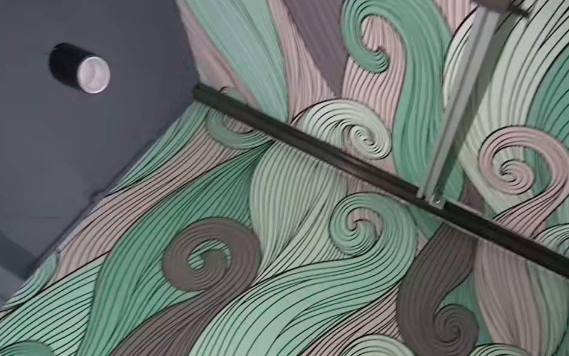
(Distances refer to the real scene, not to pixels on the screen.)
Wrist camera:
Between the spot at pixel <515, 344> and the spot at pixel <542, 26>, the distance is 493 mm.
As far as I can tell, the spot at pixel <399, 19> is 612 mm from the camera.
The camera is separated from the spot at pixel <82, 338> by 734 mm.
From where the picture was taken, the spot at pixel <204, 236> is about 817 mm away.
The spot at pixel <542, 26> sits 495 mm from the camera.
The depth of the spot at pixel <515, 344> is 633 mm.
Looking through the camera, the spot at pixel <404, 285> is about 720 mm away.
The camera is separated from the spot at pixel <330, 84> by 777 mm.
